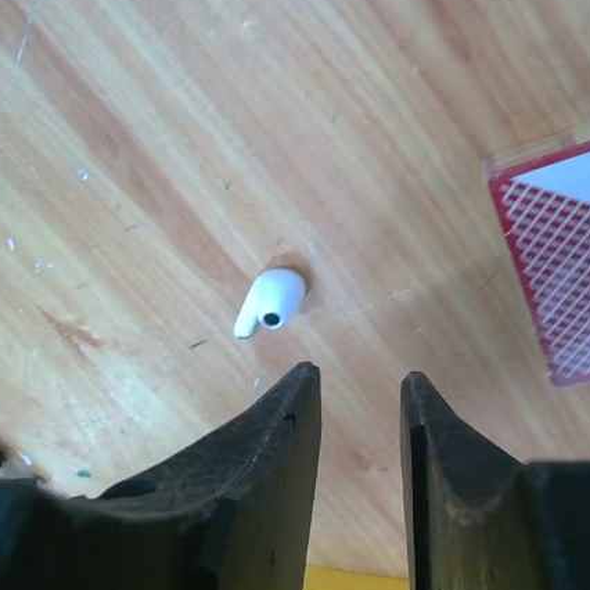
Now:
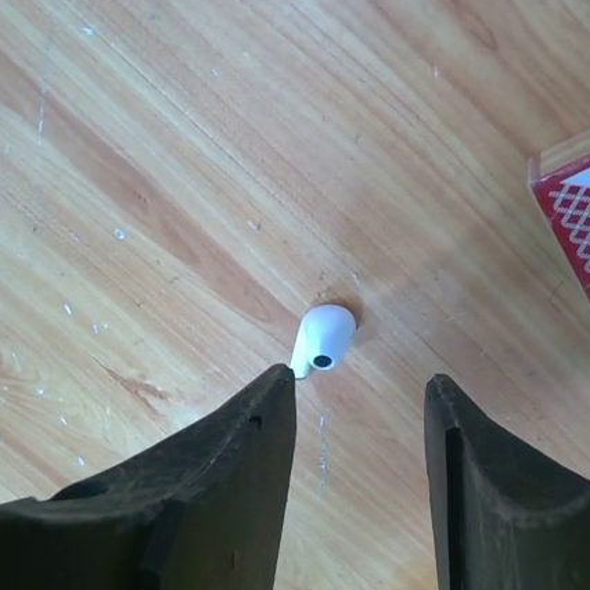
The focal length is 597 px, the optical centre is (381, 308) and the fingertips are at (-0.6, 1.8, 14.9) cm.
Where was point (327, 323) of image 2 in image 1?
[279, 287]
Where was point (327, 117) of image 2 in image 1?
[310, 94]
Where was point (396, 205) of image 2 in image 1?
[360, 184]
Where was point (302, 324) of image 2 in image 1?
[254, 286]
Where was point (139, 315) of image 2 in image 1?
[88, 258]
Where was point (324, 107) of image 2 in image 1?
[309, 84]
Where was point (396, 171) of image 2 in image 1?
[365, 153]
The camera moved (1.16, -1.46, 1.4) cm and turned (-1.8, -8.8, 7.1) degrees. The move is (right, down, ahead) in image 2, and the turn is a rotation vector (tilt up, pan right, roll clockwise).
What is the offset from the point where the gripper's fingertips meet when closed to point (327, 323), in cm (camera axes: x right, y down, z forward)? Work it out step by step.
Same point in image 1: (279, 287)
Lens distortion: small
Corrected for the turn = (279, 287) rotated by (1.8, 8.8, -7.1) degrees = (368, 276)
Parallax in y = 276 − 323 = -47 px
Pixels from centre = 276 − 308 = -32 px
Depth = (focal length × move down − pixels from centre × move ahead) / parallax = (597 × (-1.46) − (-32) × 1.4) / (-47) = (-871.62 − (-44.8)) / (-47) = -826.82 / (-47) = 17.6 cm
Right of the camera = (x − centre x) × depth / focal length = (327 − 381) × 17.6 / 597 = -1.6 cm
Down from the camera = (y − centre y) × depth / focal length = (323 − 308) × 17.6 / 597 = 0.4 cm
Offset = (right, down, depth) − fingertips = (-1.6, 0.4, 17.6) − (-0.6, 1.8, 14.9) = (-1.0, -1.4, 2.7) cm
If I closed now, would that point be between the fingertips? no
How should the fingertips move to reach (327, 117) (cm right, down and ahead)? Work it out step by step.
Same point in image 1: (310, 94)
Lens distortion: small
Corrected for the turn = (310, 94) rotated by (1.8, 8.8, -7.1) degrees = (374, 80)
Parallax in x = 374 − 327 = 47 px
Pixels from centre = 374 − 381 = -7 px
Depth = (focal length × move right − pixels from centre × move ahead) / parallax = (597 × 1.16 − (-7) × 1.4) / 47 = (692.52 − (-9.8)) / 47 = 702.32 / 47 = 14.9 cm
Right of the camera = (x − centre x) × depth / focal length = (327 − 381) × 14.9 / 597 = -1.3 cm
Down from the camera = (y − centre y) × depth / focal length = (117 − 308) × 14.9 / 597 = -4.8 cm
Offset = (right, down, depth) − fingertips = (-1.3, -4.8, 14.9) − (-0.6, 1.8, 14.9) = (-0.7, -6.6, 0.0) cm
If I closed now, would that point be between the fingertips? no
